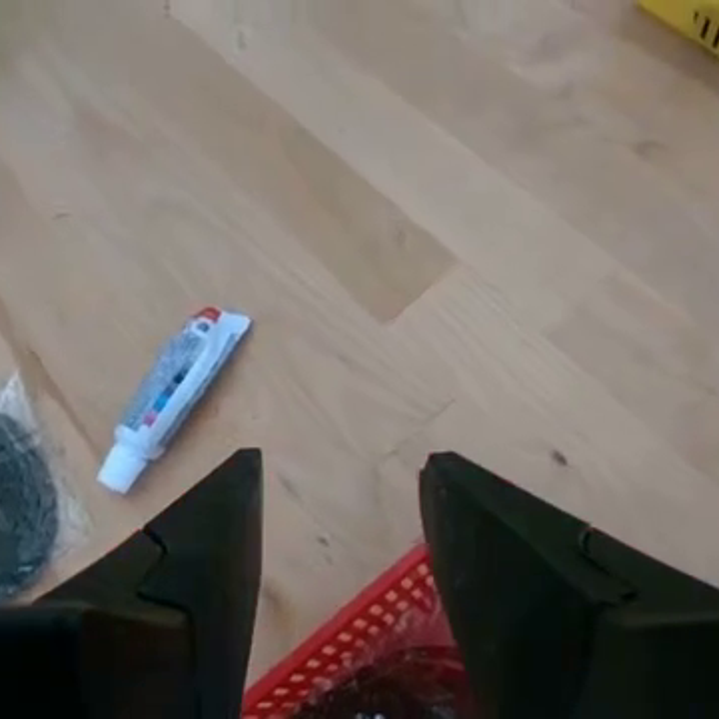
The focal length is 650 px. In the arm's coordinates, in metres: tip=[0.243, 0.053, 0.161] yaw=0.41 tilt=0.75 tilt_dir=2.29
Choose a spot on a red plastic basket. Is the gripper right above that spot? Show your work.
Red plastic basket: at (390, 620)
Where the gripper would land: (421, 551)
Offset right in the image ≈ -0.010 m
Offset up in the image ≈ -0.026 m
Image right, in the arm's axes = (cos(yaw), sin(yaw)) = (cos(0.41), sin(0.41)) = (0.917, 0.399)
Image up, in the arm's axes = (-sin(yaw), cos(yaw)) = (-0.399, 0.917)
Move = offset right · image right + offset up · image up = -0.010 · (0.917, 0.399) + (-0.026) · (-0.399, 0.917) = (0.001, -0.028) m
Goal = tip + move = (0.243, 0.053) + (0.001, -0.028) = (0.244, 0.025) m
Distance to move = √(0.001² + (-0.028)²) = 0.028 m
Lined up (within 0.02 m)? 0.028 ≥ 0.02, so no
